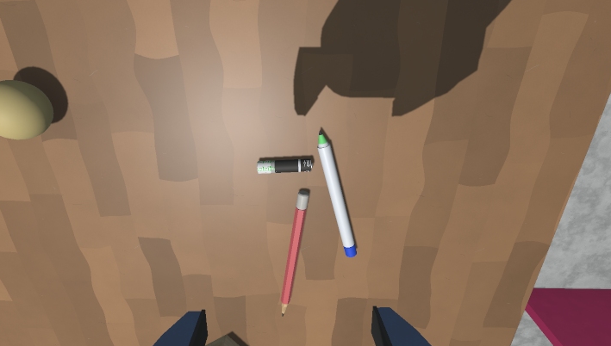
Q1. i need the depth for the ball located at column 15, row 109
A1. roughly 20.5 cm

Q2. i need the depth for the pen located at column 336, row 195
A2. roughly 26.7 cm

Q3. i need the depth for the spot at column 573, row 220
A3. roughly 131.9 cm

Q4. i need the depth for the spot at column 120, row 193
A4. roughly 27.4 cm

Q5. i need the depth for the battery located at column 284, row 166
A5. roughly 25.5 cm

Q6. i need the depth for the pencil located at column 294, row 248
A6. roughly 29.1 cm

